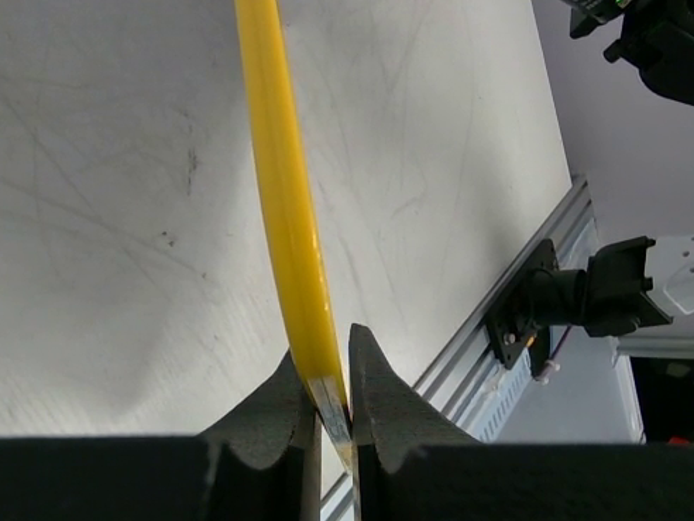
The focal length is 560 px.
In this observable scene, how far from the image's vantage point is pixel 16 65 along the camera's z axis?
24.4 centimetres

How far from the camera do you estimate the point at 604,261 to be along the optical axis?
0.573 metres

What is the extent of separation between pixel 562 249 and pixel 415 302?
1.212 ft

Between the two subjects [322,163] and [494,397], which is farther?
[494,397]

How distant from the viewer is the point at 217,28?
33.2 cm

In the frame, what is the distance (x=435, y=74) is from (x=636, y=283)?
278mm

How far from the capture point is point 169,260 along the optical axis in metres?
0.297

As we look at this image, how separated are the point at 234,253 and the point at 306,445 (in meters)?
0.265

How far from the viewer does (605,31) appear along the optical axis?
29.19 inches

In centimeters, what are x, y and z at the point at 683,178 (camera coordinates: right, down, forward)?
(47.4, -11.5, 77.7)

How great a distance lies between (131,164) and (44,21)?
74 mm

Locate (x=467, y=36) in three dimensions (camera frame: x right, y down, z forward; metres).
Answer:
(0.127, -0.235, 0.584)

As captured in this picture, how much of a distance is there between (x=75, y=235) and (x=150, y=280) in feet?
0.145

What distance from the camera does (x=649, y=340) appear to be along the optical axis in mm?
893

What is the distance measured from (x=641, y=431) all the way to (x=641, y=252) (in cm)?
61.5

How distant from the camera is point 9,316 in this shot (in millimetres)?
236

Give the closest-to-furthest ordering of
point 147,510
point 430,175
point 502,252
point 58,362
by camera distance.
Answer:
1. point 147,510
2. point 58,362
3. point 430,175
4. point 502,252

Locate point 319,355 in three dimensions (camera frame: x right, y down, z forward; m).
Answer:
(-0.004, 0.014, 0.079)

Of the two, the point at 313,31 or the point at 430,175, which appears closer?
the point at 313,31

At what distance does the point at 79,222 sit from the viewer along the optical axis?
0.262m

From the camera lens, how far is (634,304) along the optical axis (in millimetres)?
529

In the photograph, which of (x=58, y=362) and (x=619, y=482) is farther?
(x=58, y=362)

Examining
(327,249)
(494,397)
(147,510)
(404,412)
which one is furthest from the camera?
(494,397)
